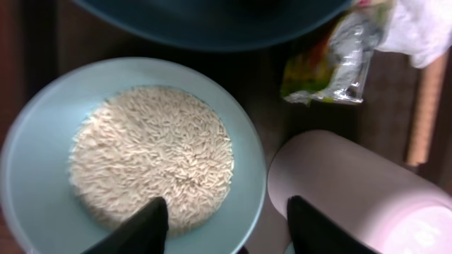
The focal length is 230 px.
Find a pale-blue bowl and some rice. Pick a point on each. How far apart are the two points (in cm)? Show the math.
Pale-blue bowl: at (52, 225), depth ≈ 11.7 cm
Rice: at (151, 152), depth ≈ 13.9 cm
Offset across the image ≈ 5.7 cm
Depth offset = 13.9 - 11.7 = 2.2 cm
Total distance = √(offset across the image² + depth offset²) = √(5.7² + 2.2²) = 6.1 cm
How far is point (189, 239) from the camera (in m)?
0.144
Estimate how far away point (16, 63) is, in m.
0.130
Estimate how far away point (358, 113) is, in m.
0.174
